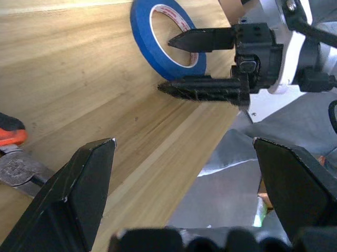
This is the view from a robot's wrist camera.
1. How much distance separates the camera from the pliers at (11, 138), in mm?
103mm
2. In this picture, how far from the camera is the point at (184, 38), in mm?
234mm
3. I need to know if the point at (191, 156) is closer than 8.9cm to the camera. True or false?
false
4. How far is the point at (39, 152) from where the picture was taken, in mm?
121mm
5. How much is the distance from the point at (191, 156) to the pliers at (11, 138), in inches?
6.2in
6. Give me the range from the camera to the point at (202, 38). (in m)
0.231m
